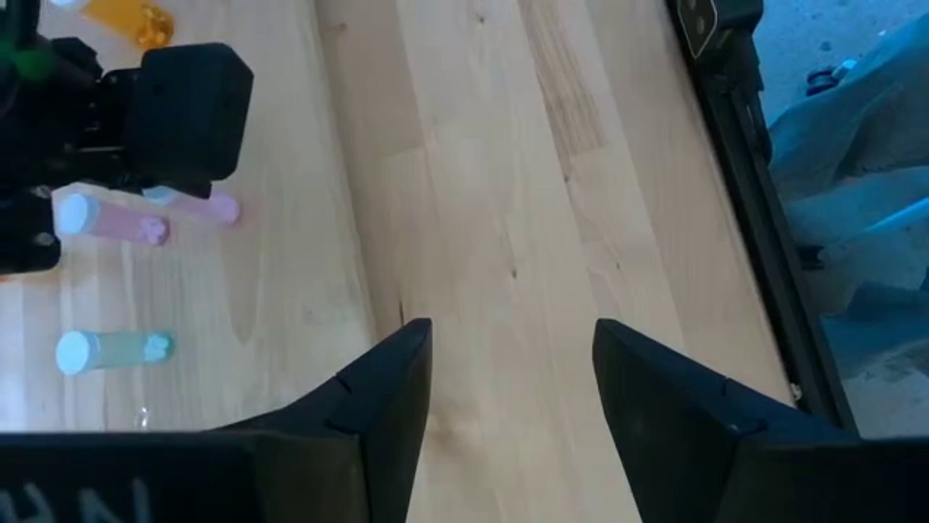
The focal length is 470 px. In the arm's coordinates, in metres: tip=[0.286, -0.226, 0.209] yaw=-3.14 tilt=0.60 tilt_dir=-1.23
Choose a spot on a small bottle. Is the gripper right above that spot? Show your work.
Small bottle: pixel (147, 29)
Where the gripper would land: (557, 360)
Offset right in the picture: about -0.307 m
Offset up in the picture: about 0.257 m
Picture right, in the arm's axes = (cos(yaw), sin(yaw)) = (cos(-3.14), sin(-3.14)) = (-1.000, -0.002)
Picture up, in the arm's axes = (-sin(yaw), cos(yaw)) = (0.002, -1.000)
Move = offset right * picture right + offset up * picture up = -0.307 * (-1.000, -0.002) + 0.257 * (0.002, -1.000) = (0.308, -0.256) m
New position = tip + move = (0.286, -0.226) + (0.308, -0.256) = (0.594, -0.482) m
Distance to move = sqrt(0.308^2 + (-0.256)^2) = 0.400 m
Lined up (within 0.02 m)? 0.400 >= 0.02, so no
